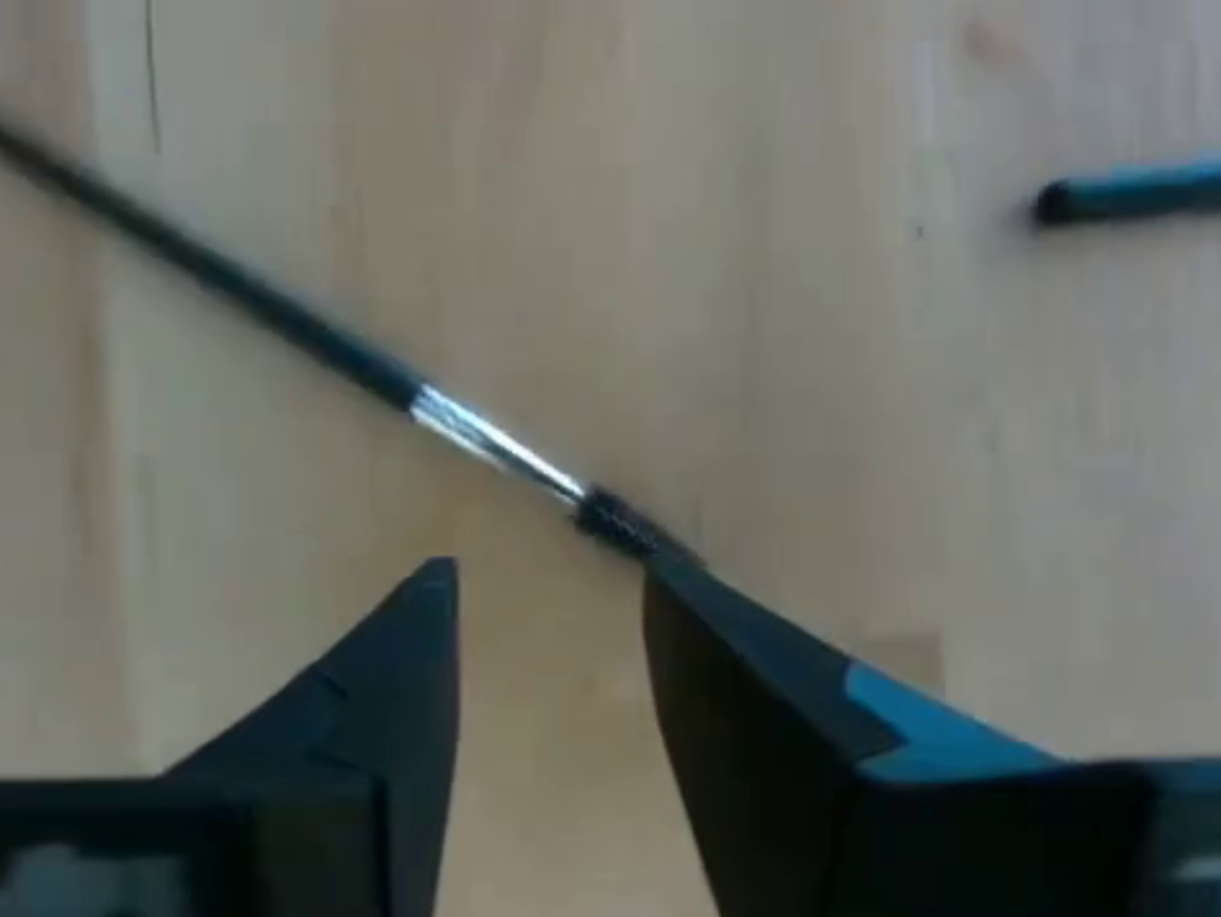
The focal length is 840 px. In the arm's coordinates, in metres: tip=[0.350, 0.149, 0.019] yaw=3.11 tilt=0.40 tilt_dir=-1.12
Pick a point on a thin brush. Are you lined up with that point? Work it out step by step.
Thin brush: pixel (609, 519)
Going straight down, the gripper lands at: (583, 571)
Gap right in the picture ≈ 0.004 m
Gap up in the picture ≈ 0.008 m
Picture right, in the arm's axes = (cos(yaw), sin(yaw)) = (cos(3.11), sin(3.11)) = (-1.000, 0.032)
Picture up, in the arm's axes = (-sin(yaw), cos(yaw)) = (-0.032, -1.000)
Move = gap right · picture right + gap up · picture up = 0.004 · (-1.000, 0.032) + 0.008 · (-0.032, -1.000) = (-0.004, -0.008) m
Target = tip + move = (0.350, 0.149) + (-0.004, -0.008) = (0.346, 0.141) m
Distance to move = √((-0.004)² + (-0.008)²) = 0.009 m
Lined up (within 0.02 m)? 0.009 < 0.02, so yes
